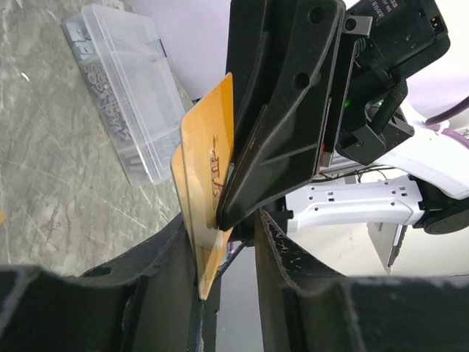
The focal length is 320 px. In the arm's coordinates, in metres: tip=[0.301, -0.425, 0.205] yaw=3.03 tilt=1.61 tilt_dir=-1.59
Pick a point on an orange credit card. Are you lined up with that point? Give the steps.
Orange credit card: at (207, 126)
Going straight down, the gripper lands at: (228, 215)
Offset right in the image ≈ -0.047 m
Offset up in the image ≈ 0.004 m
Image right, in the arm's axes = (cos(yaw), sin(yaw)) = (cos(3.03), sin(3.03)) = (-0.994, 0.111)
Image up, in the arm's axes = (-sin(yaw), cos(yaw)) = (-0.111, -0.994)
Move = offset right × image right + offset up × image up = -0.047 × (-0.994, 0.111) + 0.004 × (-0.111, -0.994) = (0.046, -0.009) m
New position = tip + move = (0.301, -0.425) + (0.046, -0.009) = (0.347, -0.434) m
Length of the move = √(0.046² + (-0.009)²) = 0.047 m
Lined up (within 0.02 m)? 0.047 ≥ 0.02, so no
